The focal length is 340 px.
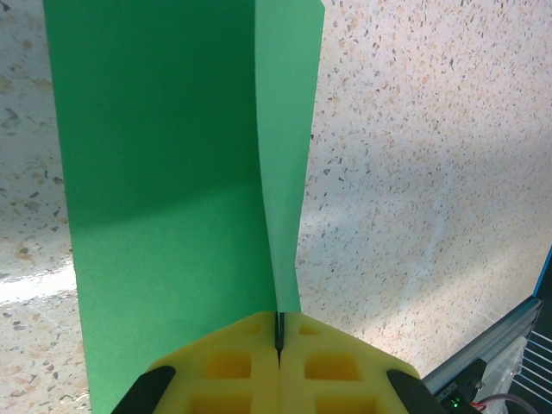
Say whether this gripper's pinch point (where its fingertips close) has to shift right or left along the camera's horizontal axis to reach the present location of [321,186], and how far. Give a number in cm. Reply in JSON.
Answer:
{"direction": "right", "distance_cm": 2.1}

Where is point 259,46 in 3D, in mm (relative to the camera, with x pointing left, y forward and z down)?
(6, 126, -60)

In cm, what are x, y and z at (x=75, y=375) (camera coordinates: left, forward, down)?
(7.4, 12.2, 6.2)

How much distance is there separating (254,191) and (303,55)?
6.0cm

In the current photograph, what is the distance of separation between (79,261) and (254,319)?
0.219ft

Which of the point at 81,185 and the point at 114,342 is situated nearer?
the point at 81,185

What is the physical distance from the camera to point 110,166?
0.355 ft

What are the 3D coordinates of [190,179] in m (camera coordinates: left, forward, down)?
(0.032, 0.125, -0.010)

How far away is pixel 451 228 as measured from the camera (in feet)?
0.89

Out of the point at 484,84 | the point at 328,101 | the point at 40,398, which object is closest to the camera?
the point at 40,398

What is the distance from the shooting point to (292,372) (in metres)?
0.06

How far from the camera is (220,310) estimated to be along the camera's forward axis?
150mm

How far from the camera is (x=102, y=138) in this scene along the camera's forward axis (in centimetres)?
10.4

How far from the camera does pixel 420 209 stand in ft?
0.76

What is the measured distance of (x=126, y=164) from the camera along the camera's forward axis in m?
0.11

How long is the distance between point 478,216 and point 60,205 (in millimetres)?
313

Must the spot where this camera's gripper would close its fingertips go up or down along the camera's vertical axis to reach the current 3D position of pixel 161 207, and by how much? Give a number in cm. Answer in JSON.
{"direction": "up", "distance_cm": 3.4}

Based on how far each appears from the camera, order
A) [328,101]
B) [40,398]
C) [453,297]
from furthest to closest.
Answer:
[453,297] → [328,101] → [40,398]

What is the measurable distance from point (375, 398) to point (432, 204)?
210 mm

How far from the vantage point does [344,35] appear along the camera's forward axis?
5.76 inches

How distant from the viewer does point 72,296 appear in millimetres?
113

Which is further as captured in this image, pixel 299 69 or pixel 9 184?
pixel 299 69

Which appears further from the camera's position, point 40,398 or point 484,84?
point 484,84

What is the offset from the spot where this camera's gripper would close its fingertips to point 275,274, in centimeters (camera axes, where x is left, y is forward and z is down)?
(0.1, 7.2, -0.1)

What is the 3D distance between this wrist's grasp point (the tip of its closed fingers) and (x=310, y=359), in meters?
0.03

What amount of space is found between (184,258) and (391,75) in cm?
13.6

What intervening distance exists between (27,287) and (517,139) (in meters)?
0.36
